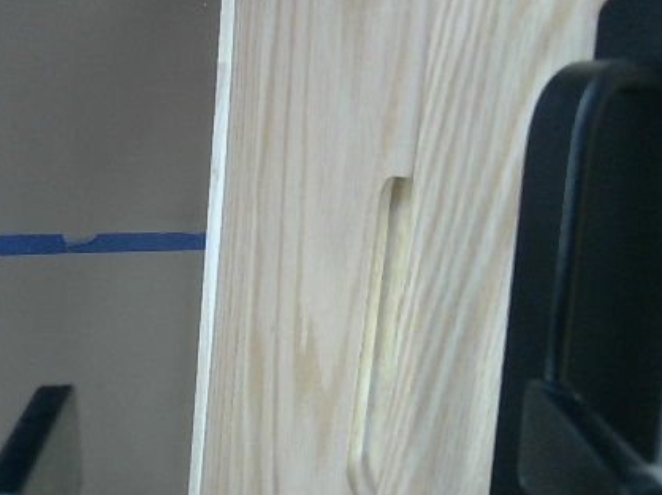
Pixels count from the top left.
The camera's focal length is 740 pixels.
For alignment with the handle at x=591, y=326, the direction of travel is right.
